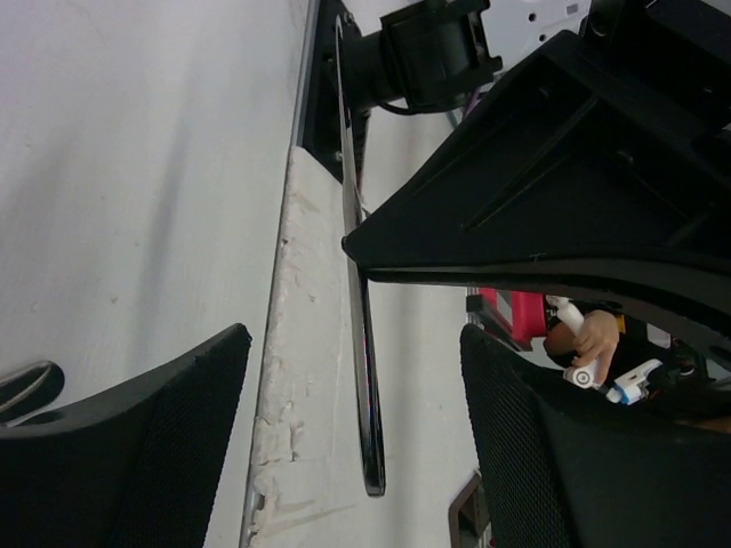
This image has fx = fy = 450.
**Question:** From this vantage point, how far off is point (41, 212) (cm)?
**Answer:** 19.4cm

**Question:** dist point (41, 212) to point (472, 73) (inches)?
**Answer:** 12.3in

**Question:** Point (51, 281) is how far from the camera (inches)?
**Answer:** 7.7in

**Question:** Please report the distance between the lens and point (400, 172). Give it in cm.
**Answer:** 57.9cm

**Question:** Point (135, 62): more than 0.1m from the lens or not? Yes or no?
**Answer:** yes

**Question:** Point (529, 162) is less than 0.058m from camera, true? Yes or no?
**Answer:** no

